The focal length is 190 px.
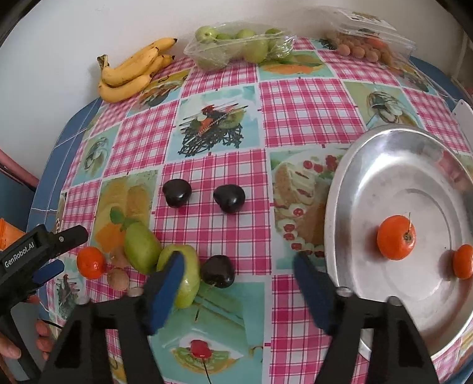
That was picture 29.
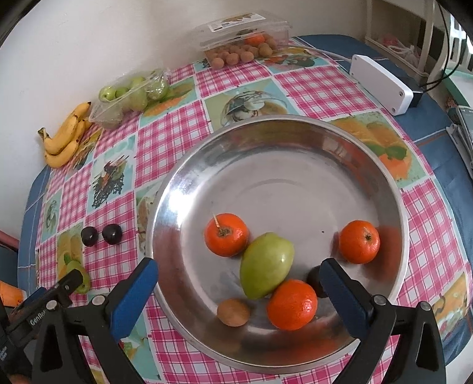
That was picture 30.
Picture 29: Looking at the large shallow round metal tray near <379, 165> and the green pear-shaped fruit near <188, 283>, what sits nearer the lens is the green pear-shaped fruit.
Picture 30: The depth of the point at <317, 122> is 17.0 cm.
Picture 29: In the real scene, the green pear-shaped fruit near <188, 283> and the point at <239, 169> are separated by 11.7 cm, point to point.
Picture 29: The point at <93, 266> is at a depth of 15.7 cm.
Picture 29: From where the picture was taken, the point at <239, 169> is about 19.0 cm away.
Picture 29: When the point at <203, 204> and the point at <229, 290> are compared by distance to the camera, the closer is the point at <229, 290>.
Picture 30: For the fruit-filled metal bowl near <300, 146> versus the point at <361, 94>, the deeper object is the point at <361, 94>.
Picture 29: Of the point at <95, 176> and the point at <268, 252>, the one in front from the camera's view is the point at <268, 252>.
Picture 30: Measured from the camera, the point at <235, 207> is 18.7 cm away.
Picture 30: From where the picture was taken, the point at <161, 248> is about 16.1 cm away.
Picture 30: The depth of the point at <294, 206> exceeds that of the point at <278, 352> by 6.9 cm.
